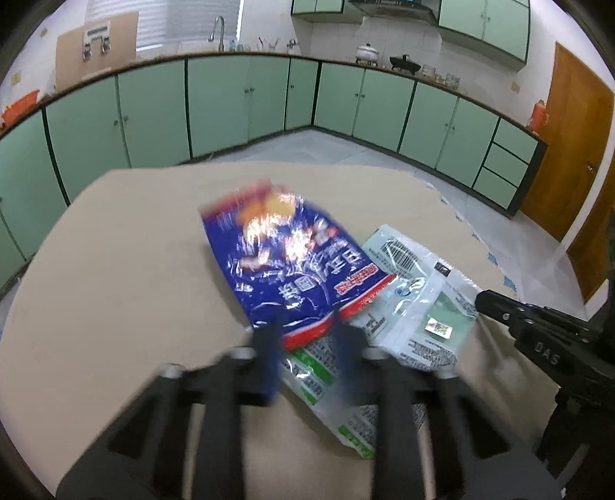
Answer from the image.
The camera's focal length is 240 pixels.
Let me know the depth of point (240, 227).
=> I'd estimate 0.172 m.
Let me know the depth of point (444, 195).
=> I'd estimate 1.530 m.
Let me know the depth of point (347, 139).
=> I'd estimate 2.110 m.
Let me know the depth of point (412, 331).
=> I'd estimate 0.138 m.
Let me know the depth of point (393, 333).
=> I'd estimate 0.138 m.
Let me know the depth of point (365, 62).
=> I'd estimate 1.709 m.
